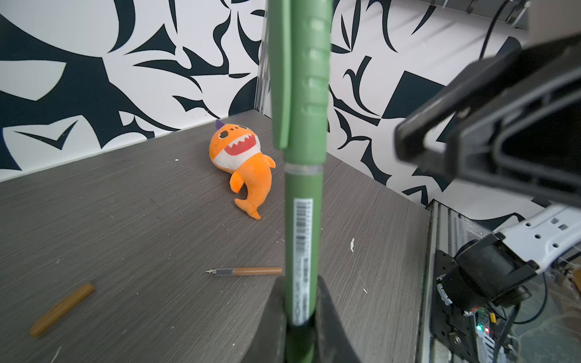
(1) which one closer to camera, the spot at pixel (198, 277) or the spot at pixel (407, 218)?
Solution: The spot at pixel (198, 277).
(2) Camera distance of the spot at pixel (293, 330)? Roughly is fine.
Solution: Roughly 0.07 metres.
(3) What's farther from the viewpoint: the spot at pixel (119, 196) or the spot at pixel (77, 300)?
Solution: The spot at pixel (119, 196).
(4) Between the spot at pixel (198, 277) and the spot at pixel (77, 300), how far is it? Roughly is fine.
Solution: Roughly 0.14 metres.
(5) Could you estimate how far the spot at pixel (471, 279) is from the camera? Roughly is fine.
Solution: Roughly 0.35 metres.
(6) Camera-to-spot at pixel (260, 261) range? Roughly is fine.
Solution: Roughly 0.37 metres.
